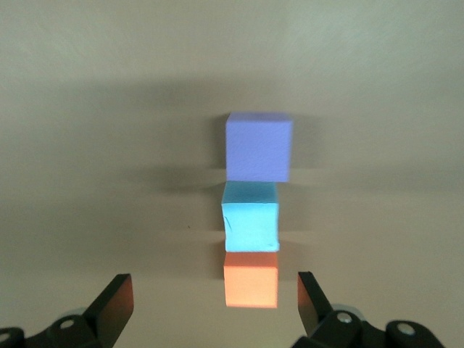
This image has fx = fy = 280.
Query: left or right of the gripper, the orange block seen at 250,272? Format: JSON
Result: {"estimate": "right"}
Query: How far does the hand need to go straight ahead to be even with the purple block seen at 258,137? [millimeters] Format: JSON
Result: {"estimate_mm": 98}
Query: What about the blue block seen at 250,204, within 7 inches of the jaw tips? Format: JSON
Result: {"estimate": true}
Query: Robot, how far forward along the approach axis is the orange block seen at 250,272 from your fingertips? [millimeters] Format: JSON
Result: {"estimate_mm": 148}
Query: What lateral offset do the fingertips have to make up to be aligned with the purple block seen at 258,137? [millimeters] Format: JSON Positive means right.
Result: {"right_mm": 34}
